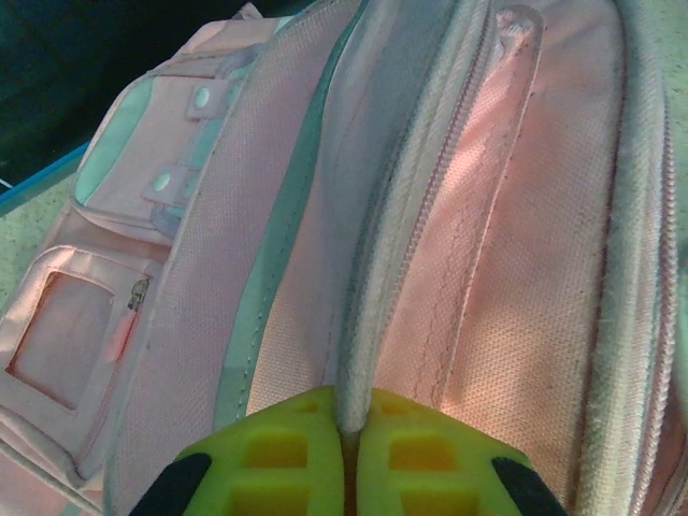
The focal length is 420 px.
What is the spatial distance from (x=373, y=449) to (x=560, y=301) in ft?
0.172

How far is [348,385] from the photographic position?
75 mm

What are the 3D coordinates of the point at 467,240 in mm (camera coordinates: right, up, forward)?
(30, 4, 101)

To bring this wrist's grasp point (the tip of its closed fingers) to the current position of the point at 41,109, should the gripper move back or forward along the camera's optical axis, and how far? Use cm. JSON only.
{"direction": "forward", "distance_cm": 27.8}

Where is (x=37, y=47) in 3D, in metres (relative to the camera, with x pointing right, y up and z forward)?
(-0.247, 0.169, 0.334)

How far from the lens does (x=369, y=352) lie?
0.249 feet

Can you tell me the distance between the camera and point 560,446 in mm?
82

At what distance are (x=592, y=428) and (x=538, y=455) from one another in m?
0.012

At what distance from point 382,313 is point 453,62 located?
0.055 meters

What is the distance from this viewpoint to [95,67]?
0.368 m

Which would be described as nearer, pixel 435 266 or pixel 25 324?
pixel 435 266

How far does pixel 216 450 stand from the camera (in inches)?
2.53

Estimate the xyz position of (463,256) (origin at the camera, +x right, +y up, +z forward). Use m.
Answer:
(0.029, 0.000, 0.100)

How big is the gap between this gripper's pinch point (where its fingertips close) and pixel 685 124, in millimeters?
374

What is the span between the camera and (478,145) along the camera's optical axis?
0.107 metres

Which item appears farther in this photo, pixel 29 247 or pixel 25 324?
pixel 29 247

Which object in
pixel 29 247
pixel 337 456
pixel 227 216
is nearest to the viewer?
pixel 337 456

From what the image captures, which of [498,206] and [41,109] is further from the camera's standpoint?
[41,109]

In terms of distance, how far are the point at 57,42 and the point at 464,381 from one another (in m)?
0.411

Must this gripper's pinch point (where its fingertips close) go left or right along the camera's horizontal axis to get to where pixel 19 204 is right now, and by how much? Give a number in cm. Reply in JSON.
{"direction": "left", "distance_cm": 30.8}

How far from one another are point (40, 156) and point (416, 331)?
453 mm

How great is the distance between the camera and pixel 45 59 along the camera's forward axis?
34.2 centimetres

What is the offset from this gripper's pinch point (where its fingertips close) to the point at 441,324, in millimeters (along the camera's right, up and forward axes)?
(21, 19, 3)

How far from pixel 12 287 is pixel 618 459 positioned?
1.420 feet

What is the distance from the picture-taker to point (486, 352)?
9.2 centimetres

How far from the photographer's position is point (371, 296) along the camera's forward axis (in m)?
0.078

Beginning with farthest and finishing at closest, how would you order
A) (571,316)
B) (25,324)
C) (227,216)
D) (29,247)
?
(29,247) → (25,324) → (227,216) → (571,316)
